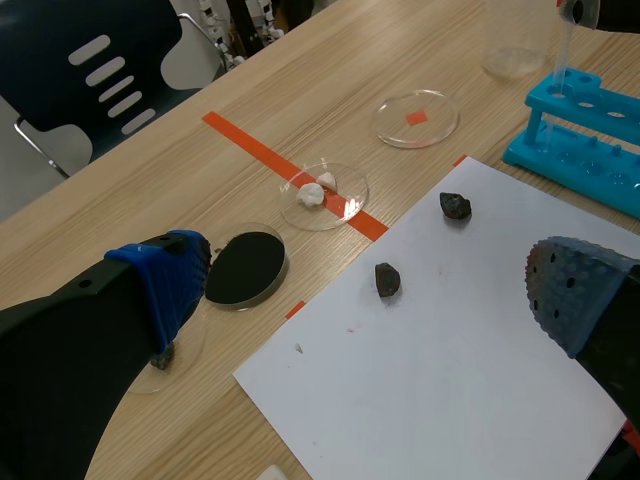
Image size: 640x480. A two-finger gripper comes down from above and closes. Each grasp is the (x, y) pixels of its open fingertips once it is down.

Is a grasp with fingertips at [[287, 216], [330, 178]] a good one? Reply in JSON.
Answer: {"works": false, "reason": "blocked"}

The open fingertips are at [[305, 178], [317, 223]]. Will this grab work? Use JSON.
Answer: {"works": true}

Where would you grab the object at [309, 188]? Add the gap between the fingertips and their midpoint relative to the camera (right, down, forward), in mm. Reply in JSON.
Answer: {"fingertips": [[298, 185], [328, 214]], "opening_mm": 54, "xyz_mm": [-11, -48, 392]}

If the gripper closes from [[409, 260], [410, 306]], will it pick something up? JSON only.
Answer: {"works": false, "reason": "slips"}

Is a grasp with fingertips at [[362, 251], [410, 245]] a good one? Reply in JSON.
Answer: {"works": false, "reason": "misses"}

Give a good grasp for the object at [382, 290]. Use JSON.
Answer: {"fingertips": [[364, 286], [414, 280]]}

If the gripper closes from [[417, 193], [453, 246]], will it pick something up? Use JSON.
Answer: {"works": false, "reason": "slips"}

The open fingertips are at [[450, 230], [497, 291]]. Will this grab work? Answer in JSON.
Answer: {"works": false, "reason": "misses"}

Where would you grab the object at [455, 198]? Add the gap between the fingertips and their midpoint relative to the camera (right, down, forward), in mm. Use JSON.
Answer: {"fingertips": [[440, 230], [464, 193]], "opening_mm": 47, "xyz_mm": [114, -32, 347]}

